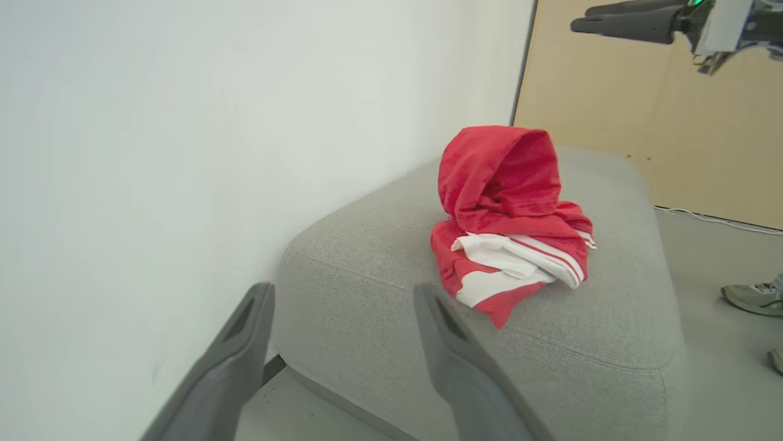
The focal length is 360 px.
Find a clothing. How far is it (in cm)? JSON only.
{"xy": [510, 216], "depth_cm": 40.9}
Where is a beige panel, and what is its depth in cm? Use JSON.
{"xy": [684, 123], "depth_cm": 139.8}
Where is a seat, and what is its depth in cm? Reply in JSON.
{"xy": [575, 355], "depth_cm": 35.4}
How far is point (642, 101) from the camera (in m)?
1.447
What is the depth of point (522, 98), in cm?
169.8
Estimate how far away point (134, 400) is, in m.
0.463
